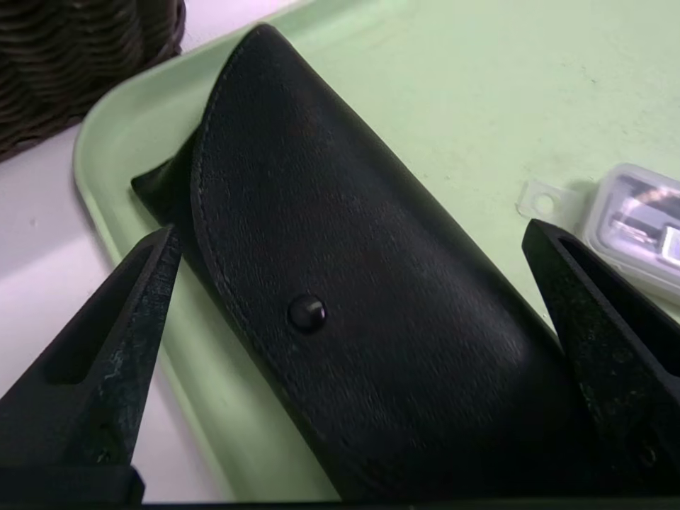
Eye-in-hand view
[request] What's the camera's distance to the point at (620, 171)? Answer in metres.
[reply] Roughly 0.159 m.
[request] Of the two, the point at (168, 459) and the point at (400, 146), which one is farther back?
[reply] The point at (400, 146), I'd say.
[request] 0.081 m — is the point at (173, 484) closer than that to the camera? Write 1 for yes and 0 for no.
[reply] 0
